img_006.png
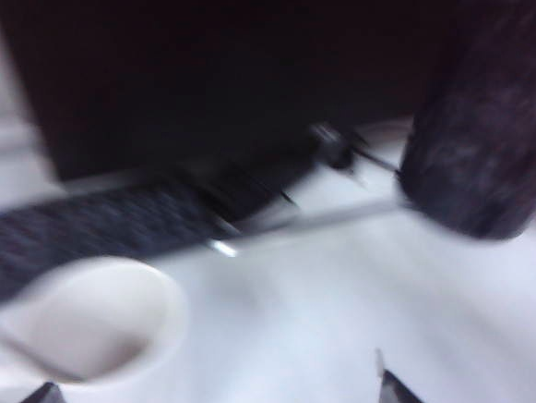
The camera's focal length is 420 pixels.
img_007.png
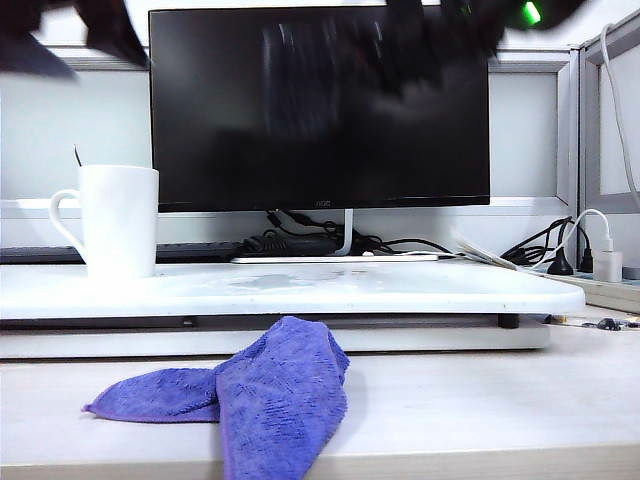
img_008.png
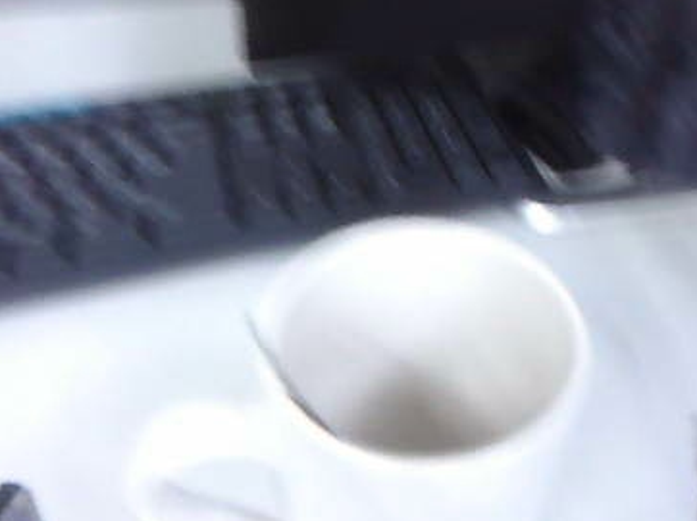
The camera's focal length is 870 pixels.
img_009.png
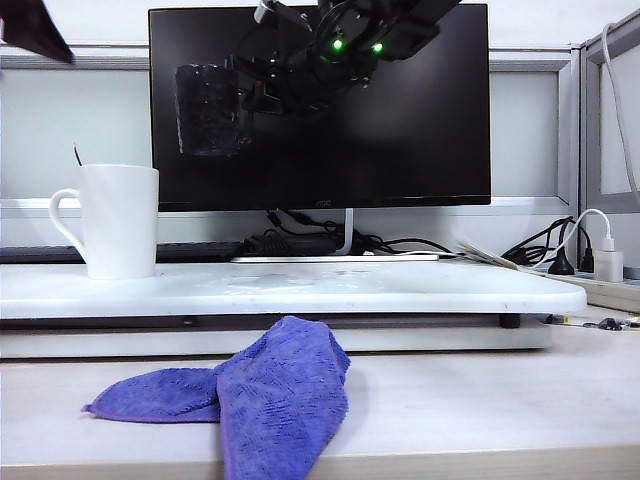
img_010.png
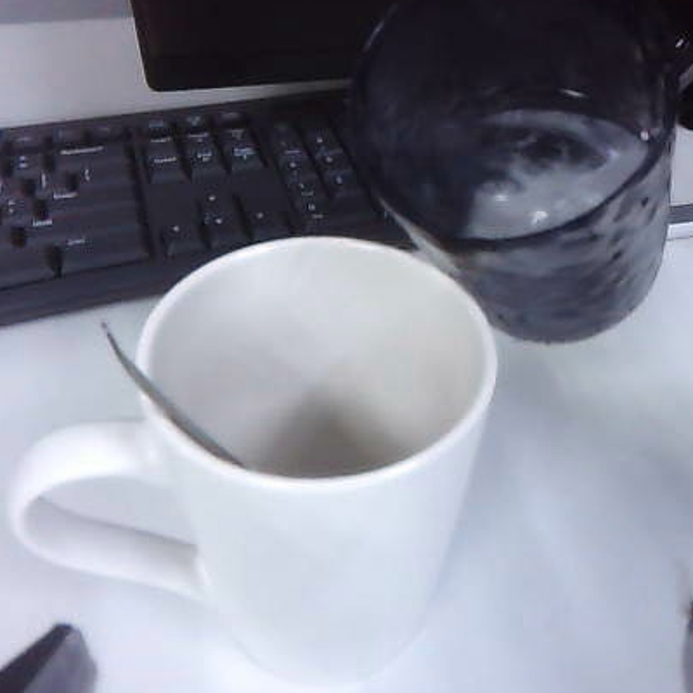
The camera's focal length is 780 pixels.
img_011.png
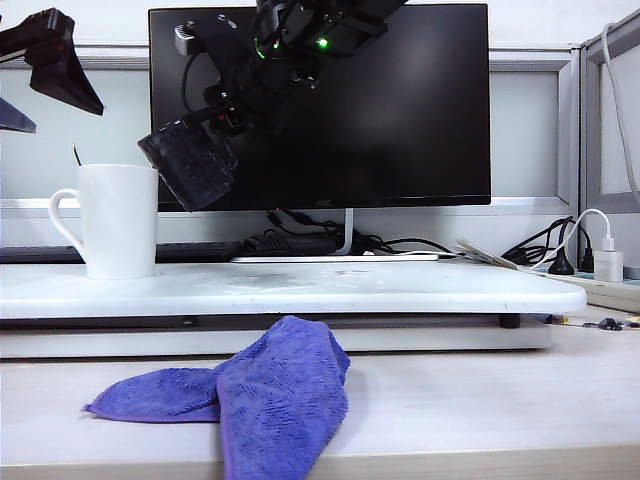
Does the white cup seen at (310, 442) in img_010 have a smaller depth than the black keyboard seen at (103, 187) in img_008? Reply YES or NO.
YES

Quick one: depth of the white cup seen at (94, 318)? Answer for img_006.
26.5 cm

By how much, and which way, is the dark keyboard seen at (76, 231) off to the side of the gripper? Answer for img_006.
17.6 cm left

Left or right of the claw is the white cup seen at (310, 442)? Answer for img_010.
Left

